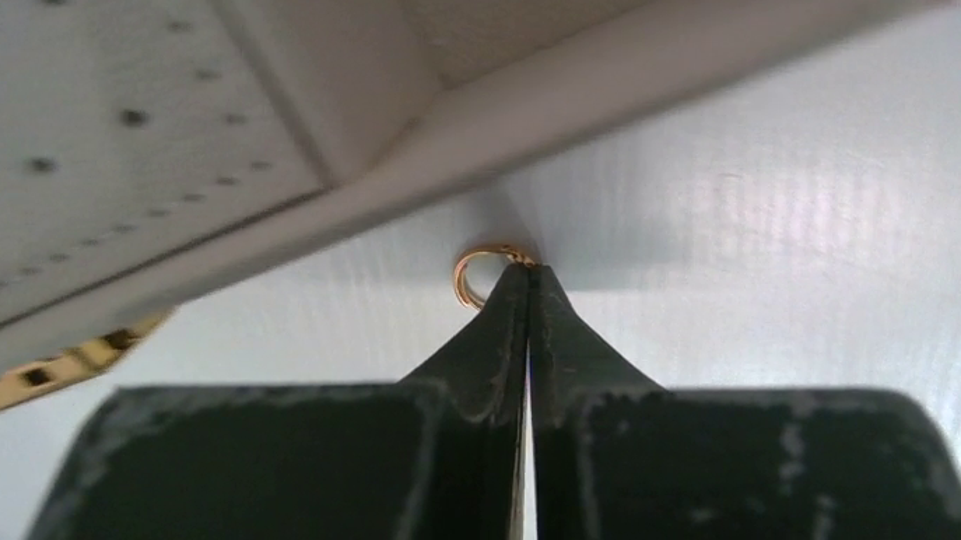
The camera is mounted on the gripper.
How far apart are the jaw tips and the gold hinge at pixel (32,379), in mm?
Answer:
About 97 mm
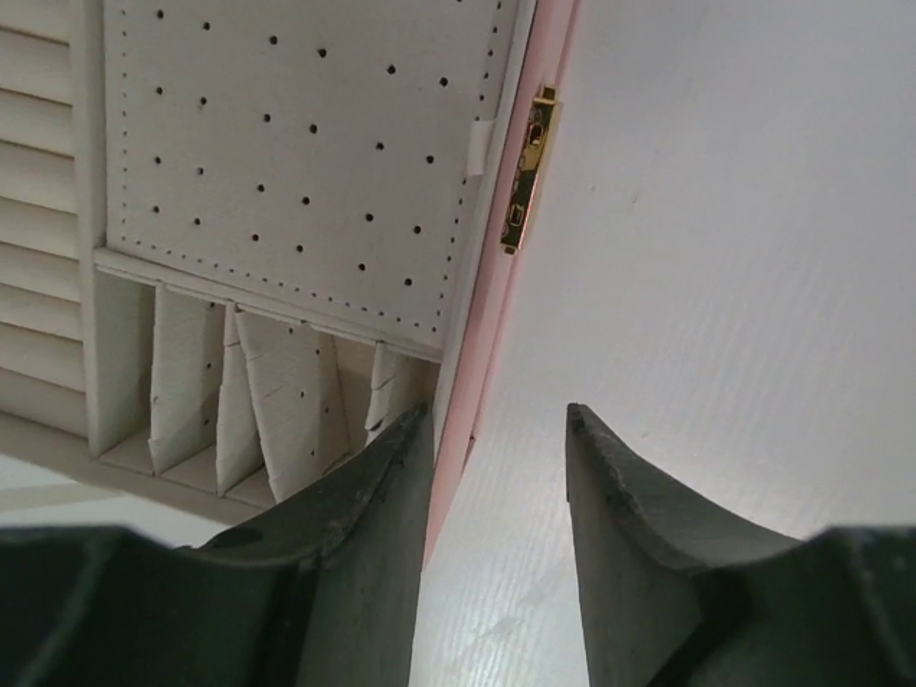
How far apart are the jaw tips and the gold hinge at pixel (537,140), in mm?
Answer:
About 64 mm
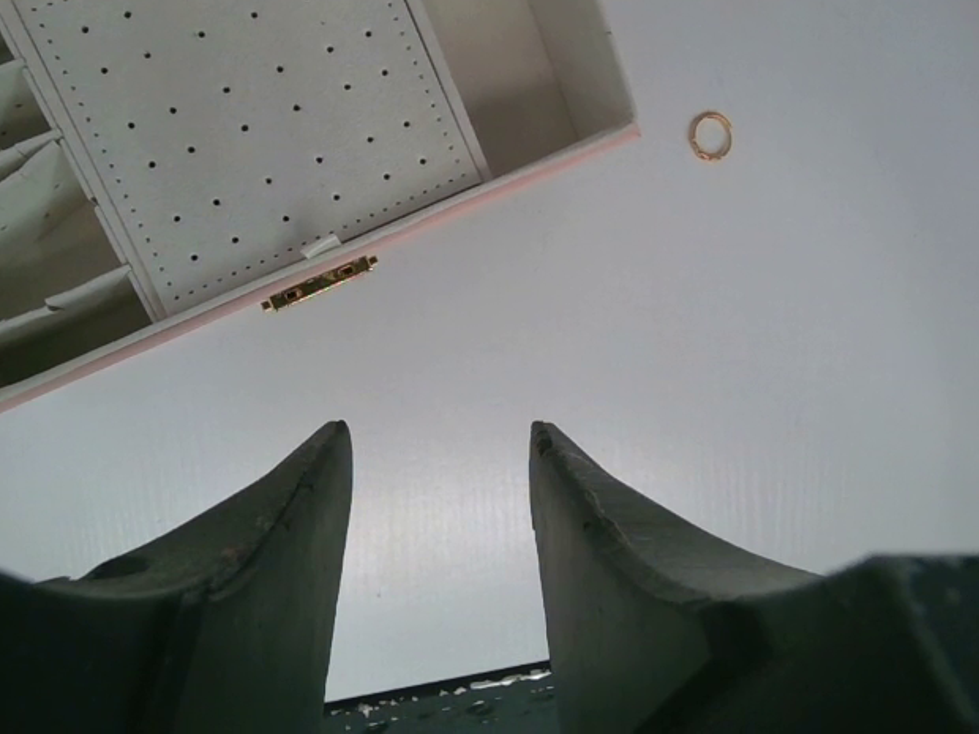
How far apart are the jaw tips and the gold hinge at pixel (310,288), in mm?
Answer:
About 85 mm
